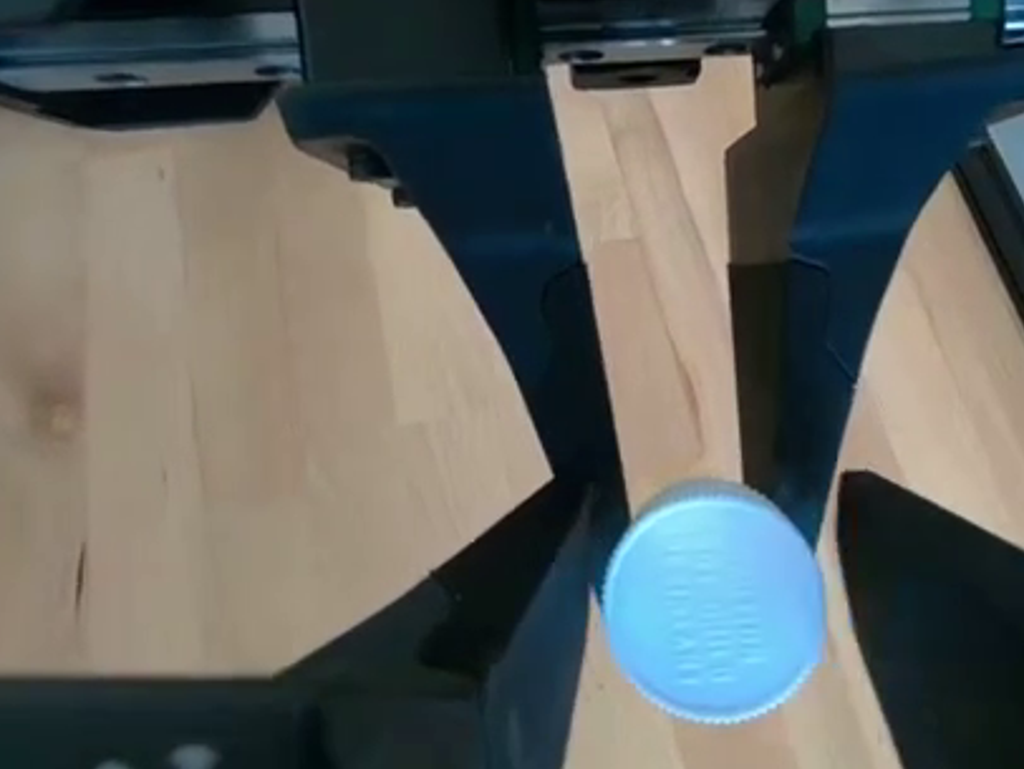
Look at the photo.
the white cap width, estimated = 26 mm.
